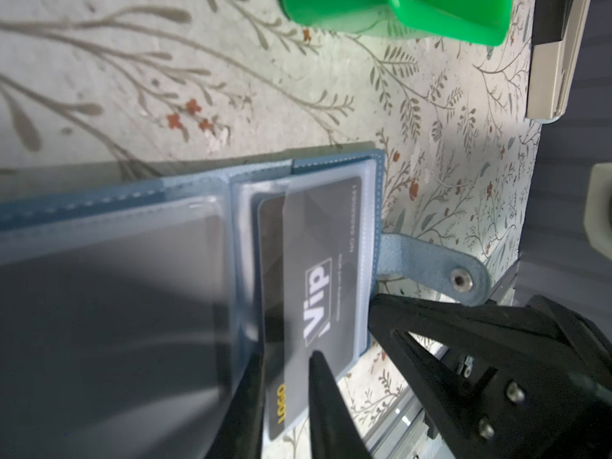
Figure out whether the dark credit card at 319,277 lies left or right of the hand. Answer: Going by the photo, right.
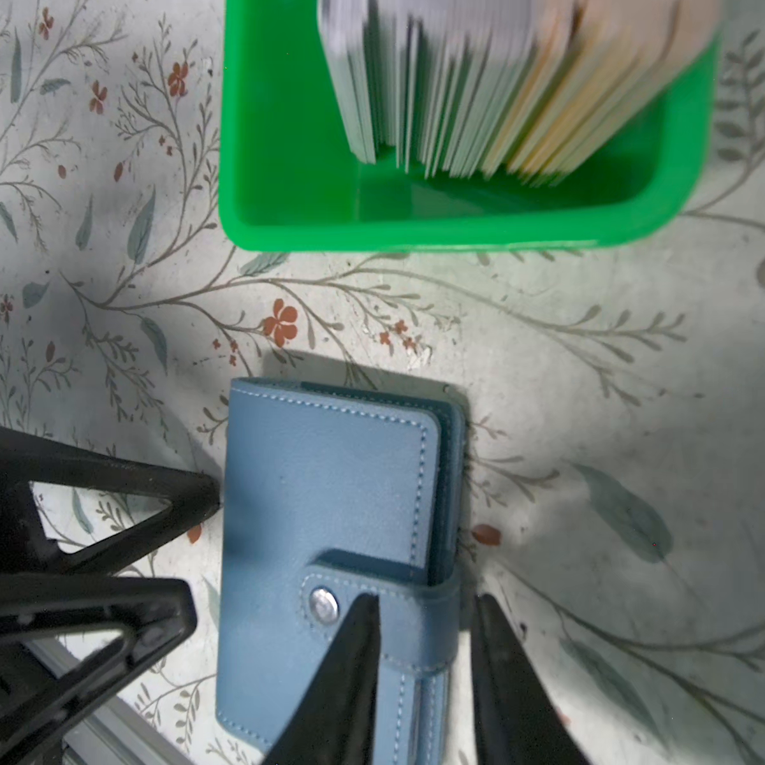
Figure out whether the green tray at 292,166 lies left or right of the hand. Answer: Going by the photo, left.
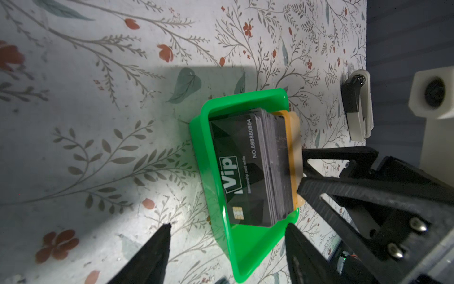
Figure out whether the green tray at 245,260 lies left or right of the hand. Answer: Going by the photo, right.
